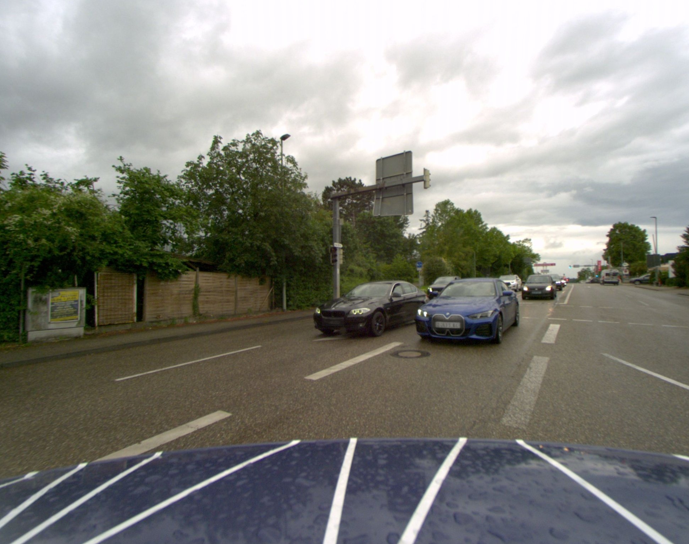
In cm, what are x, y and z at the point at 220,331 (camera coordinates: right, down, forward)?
(-417, 202, 1109)

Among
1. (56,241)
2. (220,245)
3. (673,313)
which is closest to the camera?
(56,241)

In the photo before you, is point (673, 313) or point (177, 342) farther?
point (673, 313)

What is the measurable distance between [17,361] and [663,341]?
48.5 ft

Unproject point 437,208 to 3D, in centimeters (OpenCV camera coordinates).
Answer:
(1175, -798, 4049)

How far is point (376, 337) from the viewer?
8.73 m

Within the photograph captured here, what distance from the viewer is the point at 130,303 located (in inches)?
423

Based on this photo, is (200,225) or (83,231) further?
(200,225)

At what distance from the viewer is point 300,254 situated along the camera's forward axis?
15.7 metres

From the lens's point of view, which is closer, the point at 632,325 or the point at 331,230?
the point at 632,325

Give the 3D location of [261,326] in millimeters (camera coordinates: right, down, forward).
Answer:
(-3093, 2028, 12216)

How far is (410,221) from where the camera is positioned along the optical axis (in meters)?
79.6

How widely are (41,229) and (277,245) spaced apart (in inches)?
385

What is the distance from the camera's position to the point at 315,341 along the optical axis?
8867mm

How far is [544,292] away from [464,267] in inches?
701

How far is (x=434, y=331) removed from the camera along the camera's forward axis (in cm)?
745

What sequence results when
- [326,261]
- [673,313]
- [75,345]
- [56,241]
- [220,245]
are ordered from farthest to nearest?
[326,261], [220,245], [673,313], [75,345], [56,241]

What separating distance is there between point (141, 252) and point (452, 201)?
36.9 m

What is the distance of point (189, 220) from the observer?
41.4 ft

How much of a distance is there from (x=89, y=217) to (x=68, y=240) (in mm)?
757

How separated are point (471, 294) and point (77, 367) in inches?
391

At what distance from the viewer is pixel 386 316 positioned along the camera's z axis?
891 centimetres

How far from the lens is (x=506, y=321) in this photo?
764 cm
